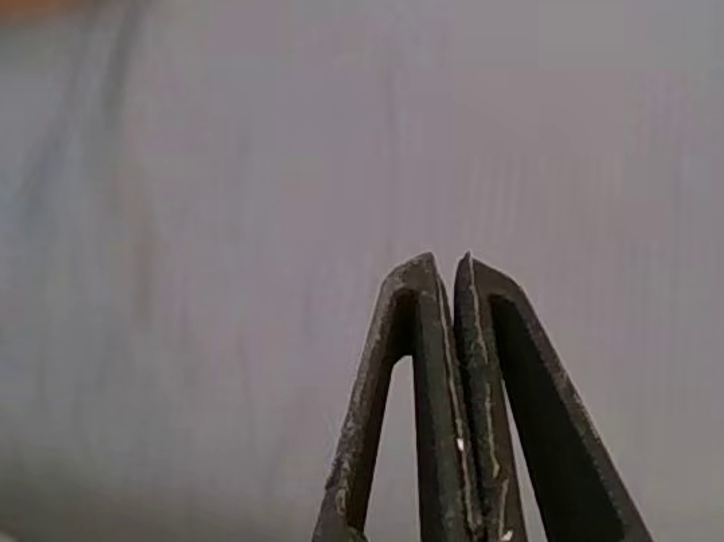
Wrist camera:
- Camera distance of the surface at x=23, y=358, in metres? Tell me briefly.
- 0.333 meters.
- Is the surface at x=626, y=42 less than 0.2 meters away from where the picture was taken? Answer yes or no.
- no
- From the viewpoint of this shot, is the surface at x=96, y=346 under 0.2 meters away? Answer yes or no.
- no
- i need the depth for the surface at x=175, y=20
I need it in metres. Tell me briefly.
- The camera is 0.381 meters from the surface at x=175, y=20.
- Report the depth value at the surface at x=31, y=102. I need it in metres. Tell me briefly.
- About 0.368 meters.
